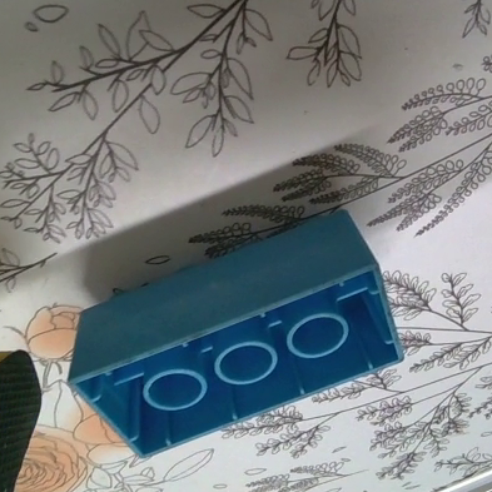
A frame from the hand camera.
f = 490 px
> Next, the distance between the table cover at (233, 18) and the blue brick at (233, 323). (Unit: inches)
2.2
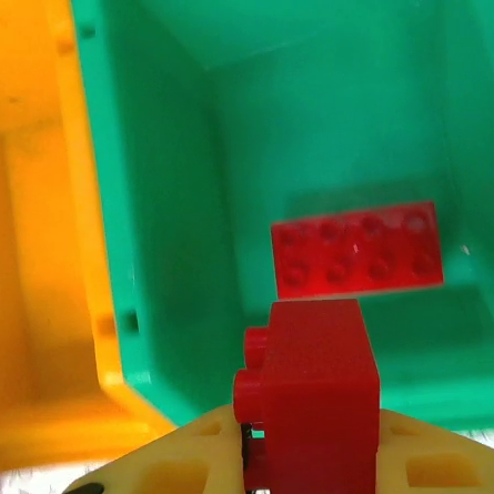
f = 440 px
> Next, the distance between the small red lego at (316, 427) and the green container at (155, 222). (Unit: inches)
3.5
